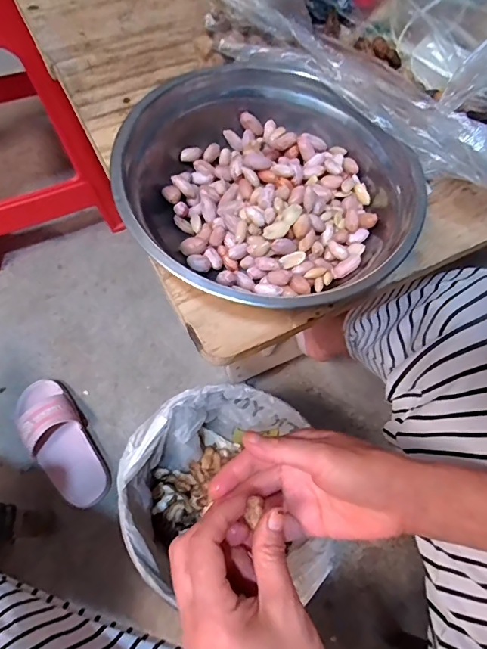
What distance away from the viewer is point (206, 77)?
0.31 meters

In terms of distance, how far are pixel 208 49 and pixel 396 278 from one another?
9.81 inches

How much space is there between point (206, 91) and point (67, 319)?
67.3 centimetres

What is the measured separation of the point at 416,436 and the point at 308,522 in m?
0.14

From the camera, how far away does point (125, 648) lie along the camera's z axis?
0.39 meters

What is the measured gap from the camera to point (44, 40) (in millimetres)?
403

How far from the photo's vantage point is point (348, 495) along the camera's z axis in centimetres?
27.4

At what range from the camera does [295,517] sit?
0.31 m

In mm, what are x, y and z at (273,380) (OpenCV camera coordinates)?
(59, 110, 830)

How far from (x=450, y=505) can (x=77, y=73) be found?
0.46 m

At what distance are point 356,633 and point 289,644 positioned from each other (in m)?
0.58

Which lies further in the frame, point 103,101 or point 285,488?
point 103,101

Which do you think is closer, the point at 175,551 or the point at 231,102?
the point at 175,551

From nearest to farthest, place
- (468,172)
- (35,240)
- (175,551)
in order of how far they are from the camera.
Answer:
1. (175,551)
2. (468,172)
3. (35,240)

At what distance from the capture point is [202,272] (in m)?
0.30

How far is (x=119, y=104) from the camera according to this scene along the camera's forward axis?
1.225 ft

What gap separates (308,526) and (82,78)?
42.5 centimetres

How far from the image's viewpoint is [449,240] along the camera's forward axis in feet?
1.11

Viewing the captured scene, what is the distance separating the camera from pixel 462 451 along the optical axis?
13.40 inches

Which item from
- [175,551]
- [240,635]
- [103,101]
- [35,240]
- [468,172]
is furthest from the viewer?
[35,240]

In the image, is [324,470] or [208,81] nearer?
[324,470]

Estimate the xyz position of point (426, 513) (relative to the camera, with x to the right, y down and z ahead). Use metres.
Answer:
(0.118, 0.121, 0.271)

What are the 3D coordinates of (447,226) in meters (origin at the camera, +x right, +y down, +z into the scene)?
(0.166, -0.080, 0.343)
